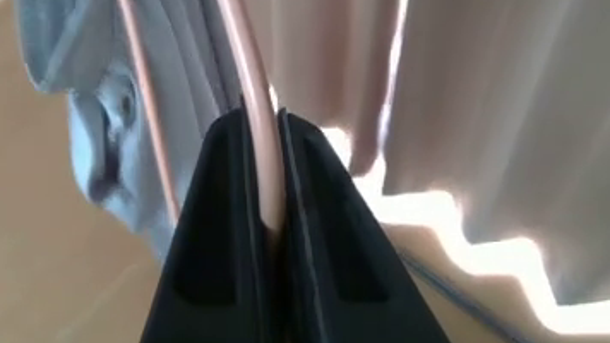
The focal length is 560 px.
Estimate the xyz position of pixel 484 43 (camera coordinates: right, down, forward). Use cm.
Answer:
(23.7, -17.2, 78.3)

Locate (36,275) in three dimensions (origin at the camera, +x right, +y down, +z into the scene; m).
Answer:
(-0.663, 0.259, 1.308)

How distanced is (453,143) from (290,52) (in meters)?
0.330

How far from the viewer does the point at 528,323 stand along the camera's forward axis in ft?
3.675

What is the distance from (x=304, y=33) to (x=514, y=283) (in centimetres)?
62.6

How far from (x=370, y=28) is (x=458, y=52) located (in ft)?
0.446

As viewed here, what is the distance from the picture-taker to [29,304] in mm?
1270

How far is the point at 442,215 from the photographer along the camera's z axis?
3.863 ft

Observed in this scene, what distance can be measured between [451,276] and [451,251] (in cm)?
5.3

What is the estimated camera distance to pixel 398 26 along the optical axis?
84.2 cm

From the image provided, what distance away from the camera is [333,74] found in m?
1.016

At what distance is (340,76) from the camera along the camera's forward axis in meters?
1.009

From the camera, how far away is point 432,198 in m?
1.154

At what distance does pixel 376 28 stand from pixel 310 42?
15.1cm

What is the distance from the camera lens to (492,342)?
1.099 metres

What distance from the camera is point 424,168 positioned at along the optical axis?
1088 millimetres

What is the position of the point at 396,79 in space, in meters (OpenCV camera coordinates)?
(0.147, -0.151, 0.940)
